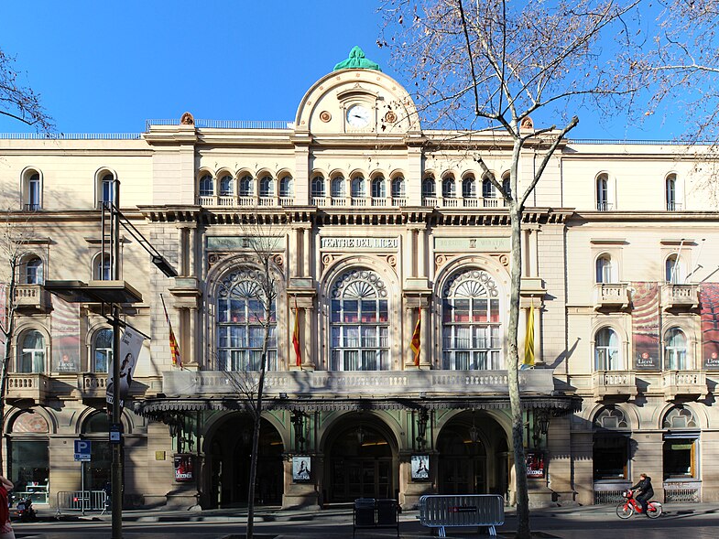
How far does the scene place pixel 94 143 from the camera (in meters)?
41.6

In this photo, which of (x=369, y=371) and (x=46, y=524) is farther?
(x=369, y=371)

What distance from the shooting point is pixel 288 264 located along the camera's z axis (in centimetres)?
4091

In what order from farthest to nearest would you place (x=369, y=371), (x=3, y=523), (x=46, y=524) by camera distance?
(x=369, y=371), (x=46, y=524), (x=3, y=523)

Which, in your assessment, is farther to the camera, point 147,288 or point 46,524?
point 147,288

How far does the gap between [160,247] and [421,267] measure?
11872mm

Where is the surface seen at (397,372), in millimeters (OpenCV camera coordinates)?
(1613, 4449, 38486)

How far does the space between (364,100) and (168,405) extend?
55.3 feet

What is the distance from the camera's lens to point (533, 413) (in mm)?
38638

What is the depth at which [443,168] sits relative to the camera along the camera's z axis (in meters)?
42.1

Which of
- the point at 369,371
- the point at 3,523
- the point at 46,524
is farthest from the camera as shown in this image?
the point at 369,371

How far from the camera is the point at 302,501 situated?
38291 millimetres

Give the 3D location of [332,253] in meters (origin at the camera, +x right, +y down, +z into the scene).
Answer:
(-1.27, -0.72, 41.21)

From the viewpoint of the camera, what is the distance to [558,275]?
4144 cm

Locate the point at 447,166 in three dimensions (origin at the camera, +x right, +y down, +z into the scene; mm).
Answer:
(4144, -4881, 42230)

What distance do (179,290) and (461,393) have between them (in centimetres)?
1319

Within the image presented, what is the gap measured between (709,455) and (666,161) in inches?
545

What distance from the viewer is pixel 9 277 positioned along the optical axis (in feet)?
133

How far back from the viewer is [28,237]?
40698mm

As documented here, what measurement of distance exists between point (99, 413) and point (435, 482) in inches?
602

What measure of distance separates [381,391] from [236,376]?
6.25 meters

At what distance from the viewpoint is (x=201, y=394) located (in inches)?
1478
